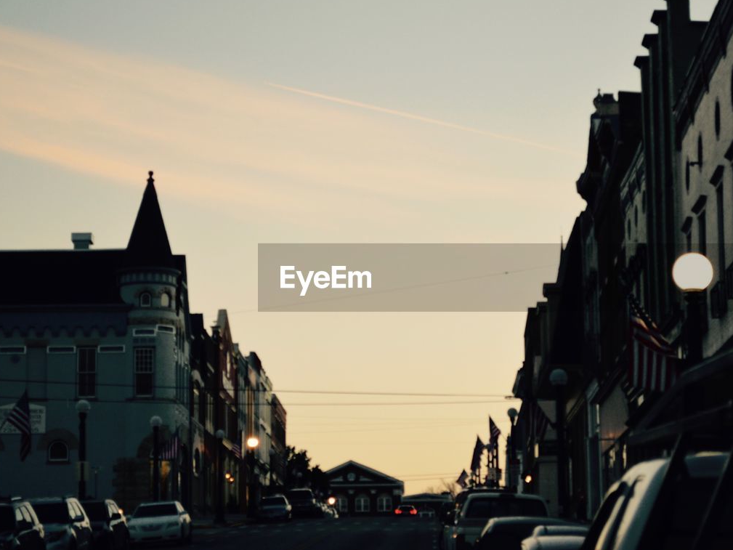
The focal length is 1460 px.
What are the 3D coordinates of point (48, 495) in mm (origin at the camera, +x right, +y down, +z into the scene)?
(-16226, 11228, 74719)

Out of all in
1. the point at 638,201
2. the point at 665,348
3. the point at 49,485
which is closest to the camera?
the point at 665,348

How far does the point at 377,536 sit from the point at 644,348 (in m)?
26.6

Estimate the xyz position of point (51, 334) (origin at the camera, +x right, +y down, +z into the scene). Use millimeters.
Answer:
(-16253, 3072, 75544)

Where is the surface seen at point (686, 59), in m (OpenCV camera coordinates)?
(7.31, -4.92, 33.14)

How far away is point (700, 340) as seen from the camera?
16.3 metres

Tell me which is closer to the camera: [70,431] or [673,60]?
[673,60]

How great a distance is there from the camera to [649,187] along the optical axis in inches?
1436

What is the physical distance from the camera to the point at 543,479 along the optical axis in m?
76.0

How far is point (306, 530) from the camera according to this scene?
57.9m

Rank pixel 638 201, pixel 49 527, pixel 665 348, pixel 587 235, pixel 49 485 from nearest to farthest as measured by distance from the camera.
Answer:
pixel 665 348
pixel 49 527
pixel 638 201
pixel 587 235
pixel 49 485

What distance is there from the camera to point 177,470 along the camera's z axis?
79.9 m

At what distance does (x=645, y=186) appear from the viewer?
123 feet

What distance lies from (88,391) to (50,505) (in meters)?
43.3

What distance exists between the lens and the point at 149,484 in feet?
243

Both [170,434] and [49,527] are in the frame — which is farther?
[170,434]

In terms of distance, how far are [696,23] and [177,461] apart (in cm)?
4935

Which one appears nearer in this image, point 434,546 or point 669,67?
point 669,67

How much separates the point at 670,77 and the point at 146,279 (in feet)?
151

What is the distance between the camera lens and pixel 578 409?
62624 millimetres

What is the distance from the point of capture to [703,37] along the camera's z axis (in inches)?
1134

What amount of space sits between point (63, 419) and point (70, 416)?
0.41 metres

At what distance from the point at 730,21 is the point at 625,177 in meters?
15.6
